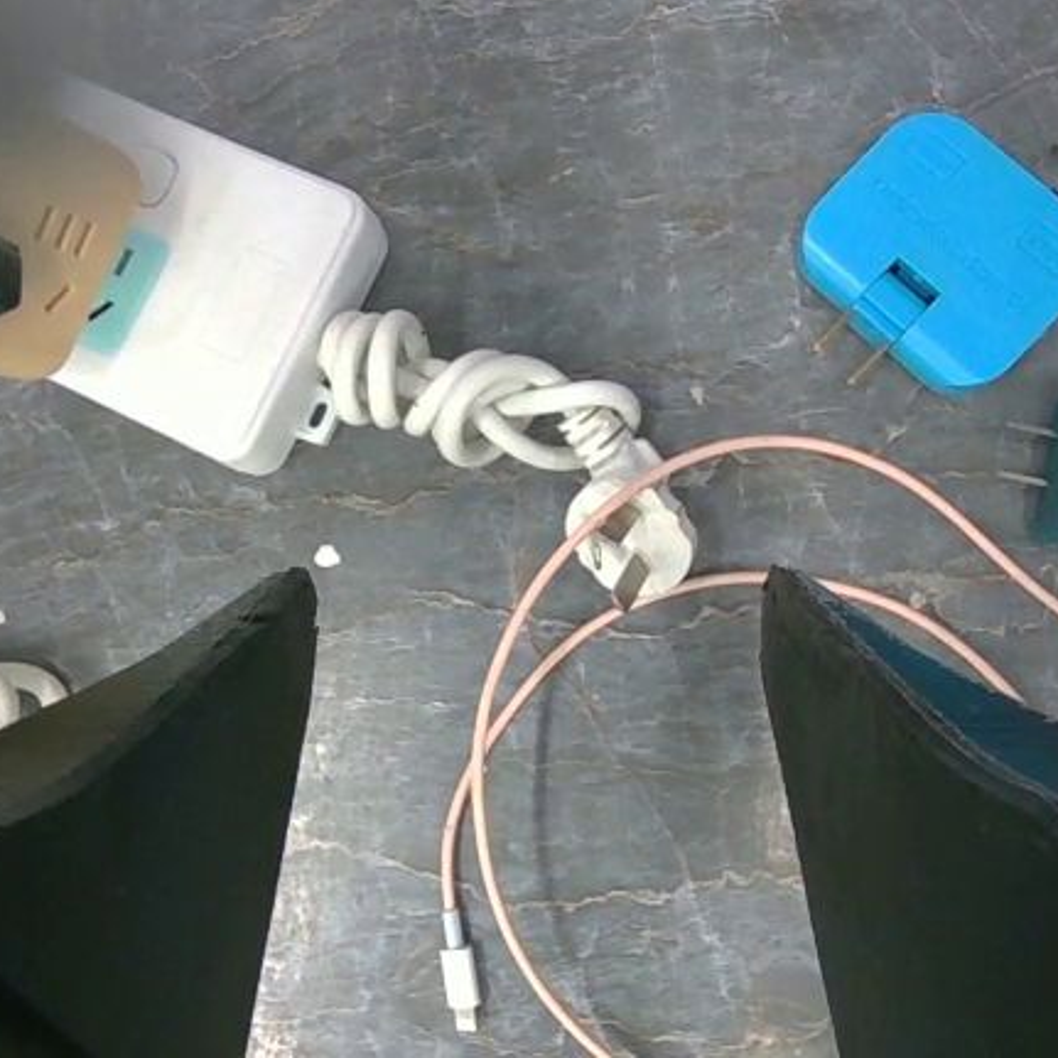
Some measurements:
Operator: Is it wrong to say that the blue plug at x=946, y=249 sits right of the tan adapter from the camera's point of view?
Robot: no
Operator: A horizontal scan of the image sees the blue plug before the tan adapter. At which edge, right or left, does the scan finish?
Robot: left
